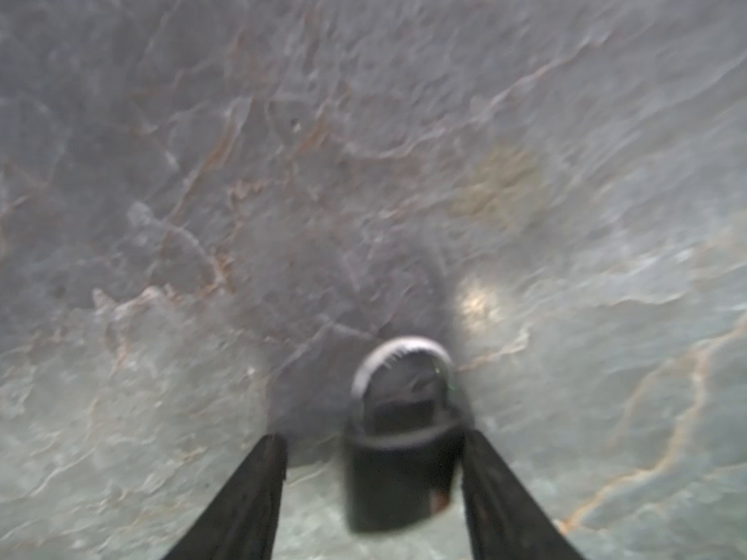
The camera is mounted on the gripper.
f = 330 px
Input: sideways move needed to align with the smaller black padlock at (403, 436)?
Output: Looks like 0.011 m to the right.
